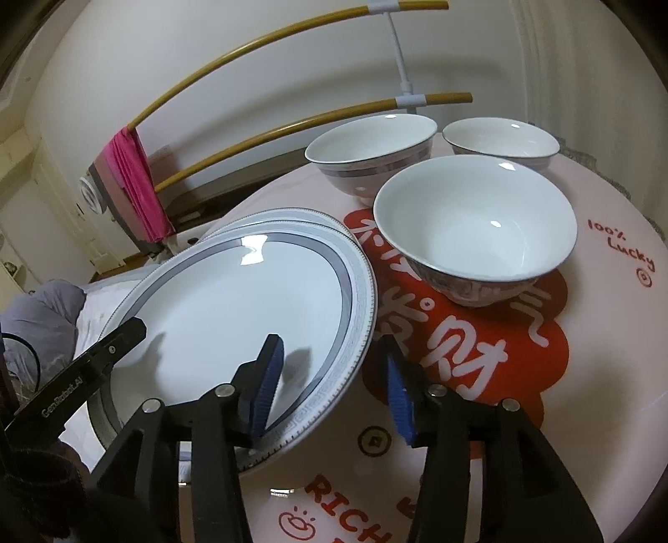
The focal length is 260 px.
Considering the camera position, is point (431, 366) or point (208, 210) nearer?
point (431, 366)

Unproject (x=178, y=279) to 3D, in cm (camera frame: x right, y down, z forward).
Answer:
(-14.0, 0.4, 21.1)

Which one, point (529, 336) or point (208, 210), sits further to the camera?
point (208, 210)

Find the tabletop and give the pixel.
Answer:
(605, 334)

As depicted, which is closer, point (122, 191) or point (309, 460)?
point (309, 460)

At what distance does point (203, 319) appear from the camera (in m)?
0.19

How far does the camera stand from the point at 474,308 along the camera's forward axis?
0.14m

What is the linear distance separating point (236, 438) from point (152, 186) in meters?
1.69

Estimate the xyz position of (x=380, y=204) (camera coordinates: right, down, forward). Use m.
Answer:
(0.029, -0.039, 0.139)

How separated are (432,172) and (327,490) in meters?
0.20

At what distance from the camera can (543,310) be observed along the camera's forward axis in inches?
4.63

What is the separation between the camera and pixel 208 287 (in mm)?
206

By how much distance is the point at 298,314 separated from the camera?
0.16 meters

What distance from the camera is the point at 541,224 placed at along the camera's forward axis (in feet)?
0.36

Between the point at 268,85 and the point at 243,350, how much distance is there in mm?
1409

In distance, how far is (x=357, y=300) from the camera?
0.12 m

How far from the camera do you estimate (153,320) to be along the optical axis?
0.19 meters

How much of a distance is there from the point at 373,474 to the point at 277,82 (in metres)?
1.48
